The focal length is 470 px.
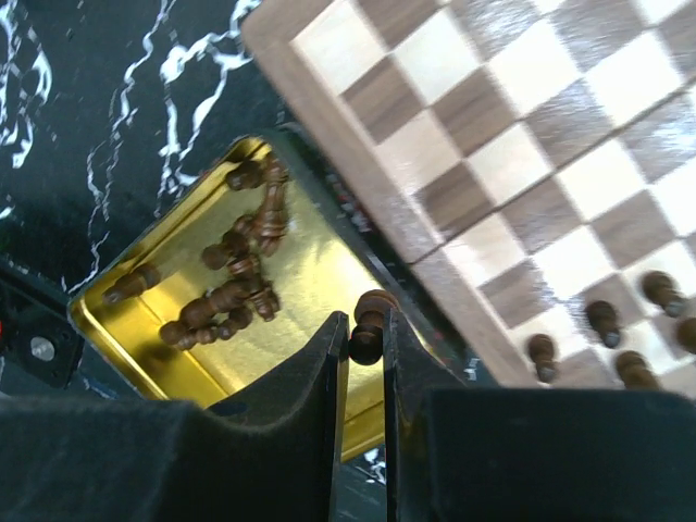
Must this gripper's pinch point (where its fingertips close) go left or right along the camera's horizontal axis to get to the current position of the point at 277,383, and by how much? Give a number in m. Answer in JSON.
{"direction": "left", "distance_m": 0.019}

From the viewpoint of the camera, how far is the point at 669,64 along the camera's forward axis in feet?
0.60

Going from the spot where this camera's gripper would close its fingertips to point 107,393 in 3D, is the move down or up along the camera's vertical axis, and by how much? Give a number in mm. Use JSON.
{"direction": "down", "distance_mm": 83}

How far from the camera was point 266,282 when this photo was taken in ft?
0.98

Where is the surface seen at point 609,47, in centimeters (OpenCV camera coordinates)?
(10.9, -8.9, 18.7)

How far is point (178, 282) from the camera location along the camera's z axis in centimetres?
31.8

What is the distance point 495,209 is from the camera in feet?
0.73

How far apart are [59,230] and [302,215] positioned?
0.18 metres

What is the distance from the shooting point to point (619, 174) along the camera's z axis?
0.20m

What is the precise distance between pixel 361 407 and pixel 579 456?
0.28 meters

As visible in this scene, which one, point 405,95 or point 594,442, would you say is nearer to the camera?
point 594,442

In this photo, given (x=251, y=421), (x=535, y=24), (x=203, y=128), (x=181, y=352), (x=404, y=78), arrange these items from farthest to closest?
1. (x=181, y=352)
2. (x=203, y=128)
3. (x=404, y=78)
4. (x=535, y=24)
5. (x=251, y=421)

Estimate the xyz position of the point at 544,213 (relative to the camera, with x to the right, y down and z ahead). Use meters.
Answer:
(0.094, -0.023, 0.217)

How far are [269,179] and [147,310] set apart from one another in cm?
13.7

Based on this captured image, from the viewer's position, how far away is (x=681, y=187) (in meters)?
0.20

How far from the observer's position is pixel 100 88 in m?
0.29

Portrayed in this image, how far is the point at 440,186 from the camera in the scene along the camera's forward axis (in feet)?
0.74

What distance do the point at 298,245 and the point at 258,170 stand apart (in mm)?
49

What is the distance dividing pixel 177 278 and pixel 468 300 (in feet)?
0.62

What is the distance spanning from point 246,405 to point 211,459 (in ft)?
0.12

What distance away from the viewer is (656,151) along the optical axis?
19.5 centimetres

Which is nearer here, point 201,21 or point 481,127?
point 481,127

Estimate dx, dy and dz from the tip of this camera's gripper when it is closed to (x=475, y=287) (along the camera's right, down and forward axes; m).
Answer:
(0.061, -0.005, 0.090)

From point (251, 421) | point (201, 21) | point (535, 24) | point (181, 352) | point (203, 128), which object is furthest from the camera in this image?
point (181, 352)

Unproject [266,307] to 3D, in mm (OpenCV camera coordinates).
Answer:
(-48, 28, 292)

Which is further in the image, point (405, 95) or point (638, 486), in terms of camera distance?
point (405, 95)

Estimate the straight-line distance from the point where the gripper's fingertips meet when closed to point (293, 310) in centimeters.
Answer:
15.8
